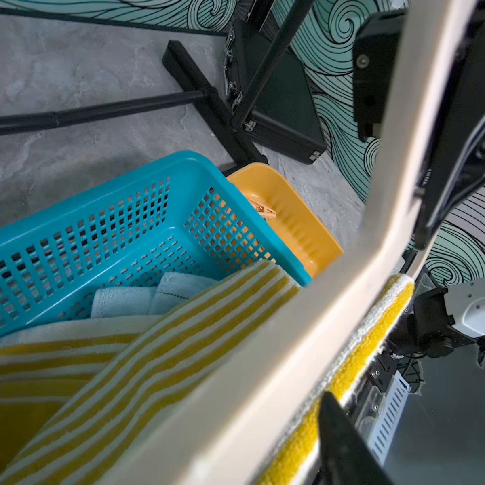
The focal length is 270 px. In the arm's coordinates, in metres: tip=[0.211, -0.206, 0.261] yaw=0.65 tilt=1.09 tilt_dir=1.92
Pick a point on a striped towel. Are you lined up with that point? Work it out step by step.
Striped towel: pixel (122, 403)
Spot straight below the gripper: (141, 416)
Gap right in the image: about -0.031 m
Gap up in the image: about 0.006 m
Image right, in the arm's axes = (cos(yaw), sin(yaw)) = (cos(0.65), sin(0.65)) = (0.796, 0.605)
Image up, in the arm's axes = (-sin(yaw), cos(yaw)) = (-0.605, 0.796)
Move = gap right * image right + gap up * image up = -0.031 * (0.796, 0.605) + 0.006 * (-0.605, 0.796) = (-0.028, -0.014) m
New position = tip + move = (0.211, -0.206) + (-0.028, -0.014) = (0.183, -0.220) m
Distance to move = sqrt((-0.028)^2 + (-0.014)^2) = 0.031 m
Lined up (within 0.02 m)? 0.031 >= 0.02, so no
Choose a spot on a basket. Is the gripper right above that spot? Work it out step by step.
Basket: pixel (168, 218)
Spot straight below the gripper: (141, 416)
Gap right in the image: about -0.017 m (measured in the arm's xy plane; from this camera angle, the point appears right of the landing spot)
Gap up in the image: about 0.220 m
Image right, in the arm's axes = (cos(yaw), sin(yaw)) = (cos(0.65), sin(0.65)) = (0.796, 0.605)
Image up, in the arm's axes = (-sin(yaw), cos(yaw)) = (-0.605, 0.796)
Move = gap right * image right + gap up * image up = -0.017 * (0.796, 0.605) + 0.220 * (-0.605, 0.796) = (-0.147, 0.165) m
New position = tip + move = (0.211, -0.206) + (-0.147, 0.165) = (0.064, -0.041) m
Distance to move = sqrt((-0.147)^2 + 0.165^2) = 0.221 m
Lined up (within 0.02 m)? 0.221 >= 0.02, so no
